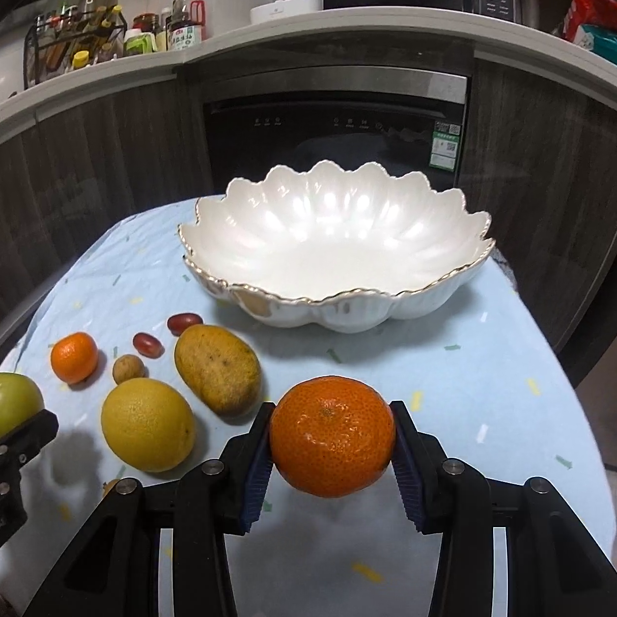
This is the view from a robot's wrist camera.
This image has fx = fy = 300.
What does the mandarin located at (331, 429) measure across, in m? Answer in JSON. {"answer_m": 0.041}
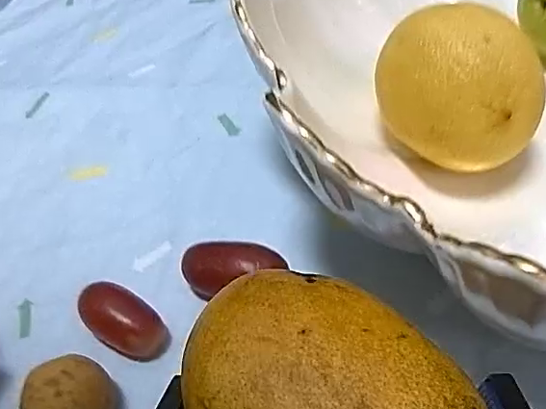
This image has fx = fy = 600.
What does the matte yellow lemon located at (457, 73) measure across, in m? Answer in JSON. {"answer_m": 0.054}
